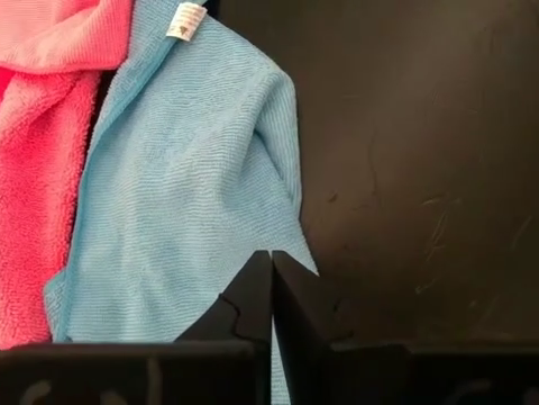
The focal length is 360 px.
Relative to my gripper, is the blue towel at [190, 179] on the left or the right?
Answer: left
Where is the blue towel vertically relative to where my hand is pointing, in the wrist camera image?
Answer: up: 5mm
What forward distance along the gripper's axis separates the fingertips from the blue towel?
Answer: 81mm
